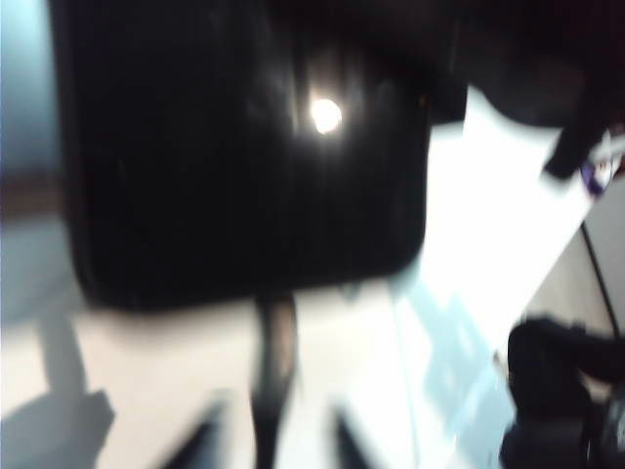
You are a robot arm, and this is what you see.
The spot at x=218, y=377 and the spot at x=492, y=130: distance in cm? 47.8 centimeters
Is the distance from the camera to the spot at x=521, y=153 smaller than the distance from the camera to the spot at x=432, y=352? no
Which of these is closer to the viewer: the spot at x=9, y=325 or the spot at x=123, y=377? the spot at x=9, y=325
Distance from the spot at x=432, y=352 to the spot at x=521, y=153 in cm? 41.1 centimeters
which one is more distant the spot at x=218, y=377 or the spot at x=310, y=319 the spot at x=310, y=319
How far from the camera would you say the spot at x=492, y=130 is in cm? 54.3 centimeters
